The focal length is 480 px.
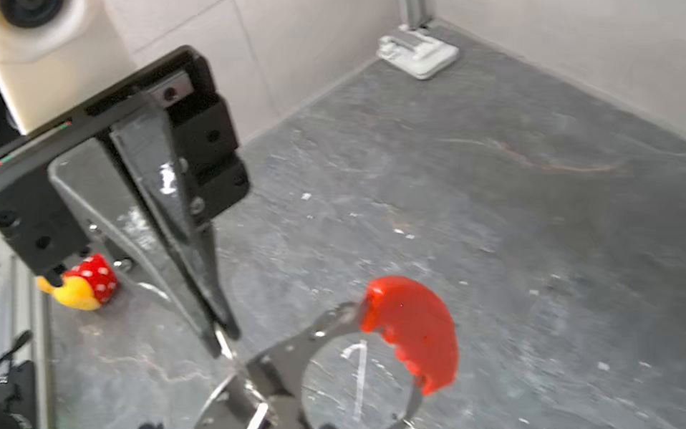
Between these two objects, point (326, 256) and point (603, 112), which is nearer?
point (326, 256)

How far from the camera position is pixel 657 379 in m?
0.433

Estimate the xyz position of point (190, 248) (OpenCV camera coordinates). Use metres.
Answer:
(-0.048, 0.010, 0.144)

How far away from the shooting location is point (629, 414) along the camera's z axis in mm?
422

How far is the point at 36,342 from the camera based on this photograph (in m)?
0.569

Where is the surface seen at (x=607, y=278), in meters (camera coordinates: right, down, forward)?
(0.220, 0.048, 0.487)

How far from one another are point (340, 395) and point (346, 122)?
360 millimetres

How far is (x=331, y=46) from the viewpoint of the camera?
80.0cm

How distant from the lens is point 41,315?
59.9 cm

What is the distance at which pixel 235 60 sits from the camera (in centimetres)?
71.8

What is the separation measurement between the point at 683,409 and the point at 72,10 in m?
0.467

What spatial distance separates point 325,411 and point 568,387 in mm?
195

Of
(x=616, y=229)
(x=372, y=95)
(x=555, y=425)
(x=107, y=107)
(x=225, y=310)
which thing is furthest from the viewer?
(x=372, y=95)

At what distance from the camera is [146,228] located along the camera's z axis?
144mm

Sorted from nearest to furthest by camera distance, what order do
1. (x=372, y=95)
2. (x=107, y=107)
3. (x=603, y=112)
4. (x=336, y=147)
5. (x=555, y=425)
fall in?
(x=107, y=107)
(x=555, y=425)
(x=603, y=112)
(x=336, y=147)
(x=372, y=95)

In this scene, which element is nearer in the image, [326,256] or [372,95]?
[326,256]

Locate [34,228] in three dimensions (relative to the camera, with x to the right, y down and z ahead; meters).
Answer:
(-0.117, 0.006, 0.164)

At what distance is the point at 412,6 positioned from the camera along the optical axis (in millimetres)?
811

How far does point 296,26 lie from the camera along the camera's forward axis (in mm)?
744

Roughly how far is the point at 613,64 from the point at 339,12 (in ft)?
1.227

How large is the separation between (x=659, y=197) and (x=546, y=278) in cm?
13.1

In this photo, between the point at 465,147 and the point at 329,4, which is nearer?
the point at 465,147

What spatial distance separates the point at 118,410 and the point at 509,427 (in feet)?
1.234
